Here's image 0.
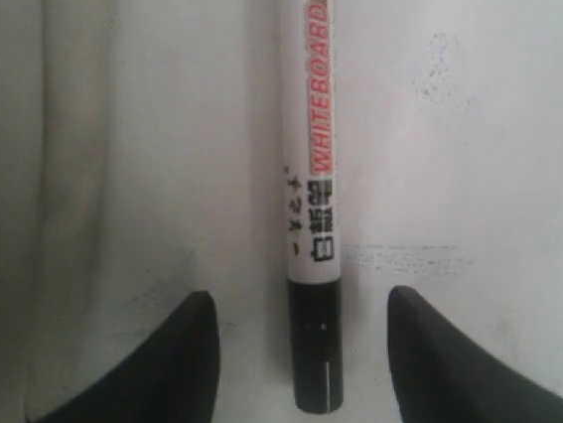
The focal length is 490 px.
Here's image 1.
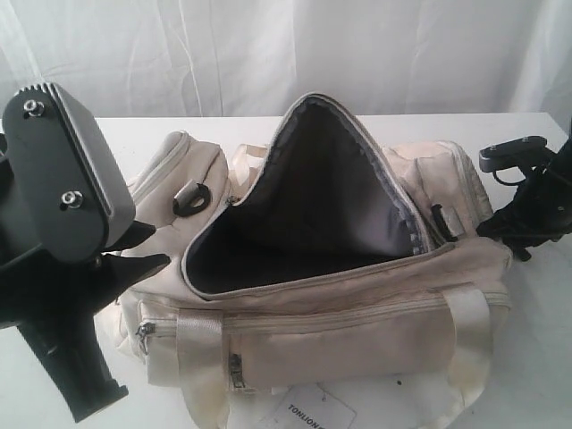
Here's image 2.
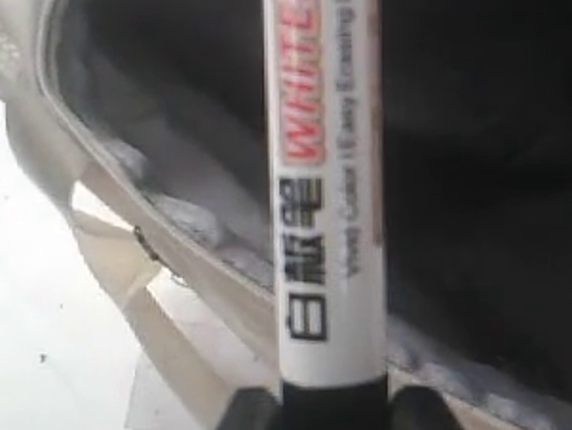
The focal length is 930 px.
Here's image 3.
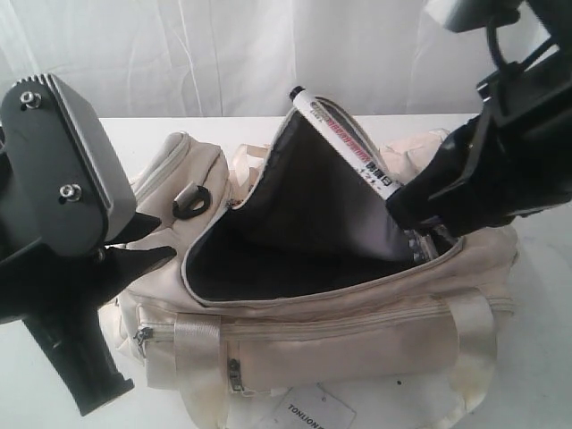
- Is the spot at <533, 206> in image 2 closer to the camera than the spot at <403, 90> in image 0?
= no
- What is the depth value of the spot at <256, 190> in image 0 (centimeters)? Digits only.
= 12.9
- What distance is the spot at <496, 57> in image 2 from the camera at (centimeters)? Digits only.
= 37.4
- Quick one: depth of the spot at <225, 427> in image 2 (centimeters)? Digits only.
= 10.6
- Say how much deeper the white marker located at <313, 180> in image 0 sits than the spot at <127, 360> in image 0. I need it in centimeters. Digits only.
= 3.1
